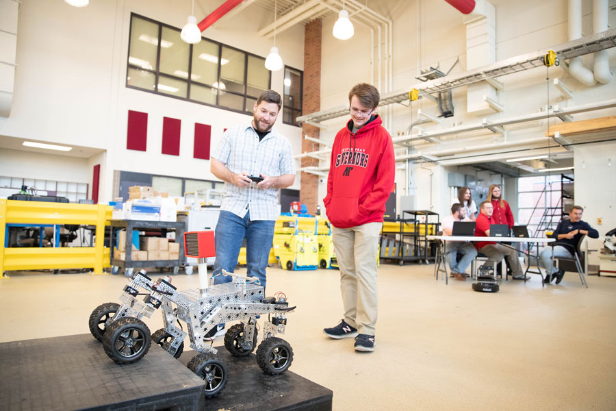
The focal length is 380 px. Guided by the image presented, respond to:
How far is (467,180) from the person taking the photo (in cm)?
1141

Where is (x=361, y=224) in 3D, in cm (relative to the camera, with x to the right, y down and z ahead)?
(30, 10, 213)

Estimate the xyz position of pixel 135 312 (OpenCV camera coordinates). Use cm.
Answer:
(-53, 33, 119)

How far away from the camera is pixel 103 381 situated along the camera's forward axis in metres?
0.91

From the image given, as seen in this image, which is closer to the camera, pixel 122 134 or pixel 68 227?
pixel 68 227

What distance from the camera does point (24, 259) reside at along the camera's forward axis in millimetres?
4793

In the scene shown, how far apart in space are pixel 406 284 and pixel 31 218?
484 cm

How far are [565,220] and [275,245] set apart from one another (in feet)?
15.1

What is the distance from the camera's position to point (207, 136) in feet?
37.5

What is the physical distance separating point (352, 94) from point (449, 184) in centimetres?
910

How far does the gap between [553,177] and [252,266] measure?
16.9m

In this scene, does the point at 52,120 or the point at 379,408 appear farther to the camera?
the point at 52,120

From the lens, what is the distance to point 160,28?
10.8 meters

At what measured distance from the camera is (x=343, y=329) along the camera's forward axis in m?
2.29

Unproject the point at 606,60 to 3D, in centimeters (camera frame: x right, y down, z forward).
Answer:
(553, -268, 708)

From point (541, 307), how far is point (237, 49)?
11.5m

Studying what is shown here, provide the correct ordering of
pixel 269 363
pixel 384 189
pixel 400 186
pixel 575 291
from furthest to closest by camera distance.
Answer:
pixel 400 186 > pixel 575 291 > pixel 384 189 > pixel 269 363

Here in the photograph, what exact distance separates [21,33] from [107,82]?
193 cm

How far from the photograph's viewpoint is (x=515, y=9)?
8.74 m

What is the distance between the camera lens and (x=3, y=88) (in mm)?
7836

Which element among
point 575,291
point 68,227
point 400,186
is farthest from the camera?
point 400,186

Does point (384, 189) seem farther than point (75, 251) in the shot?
No

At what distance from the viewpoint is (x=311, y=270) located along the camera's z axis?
6.55 meters
